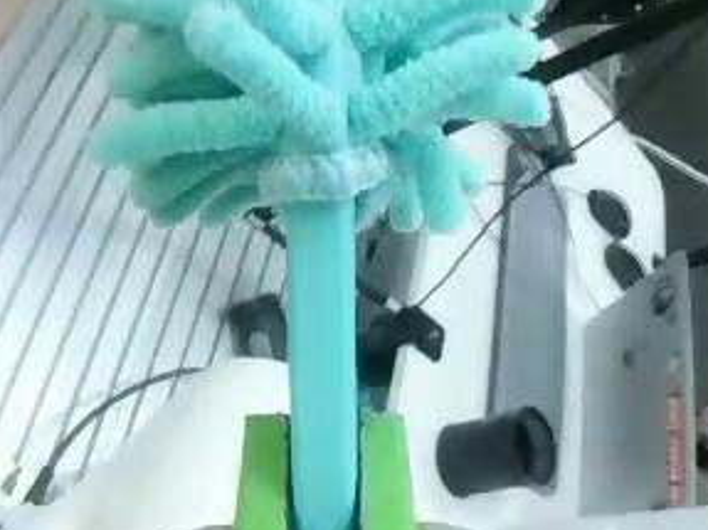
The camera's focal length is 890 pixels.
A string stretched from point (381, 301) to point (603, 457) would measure 0.37 m.
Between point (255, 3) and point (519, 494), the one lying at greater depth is point (519, 494).
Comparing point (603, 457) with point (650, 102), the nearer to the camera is point (603, 457).
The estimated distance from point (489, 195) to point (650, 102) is 2.86 m.
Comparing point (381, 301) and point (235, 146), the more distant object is point (381, 301).
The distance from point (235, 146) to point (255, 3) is 0.02 m.
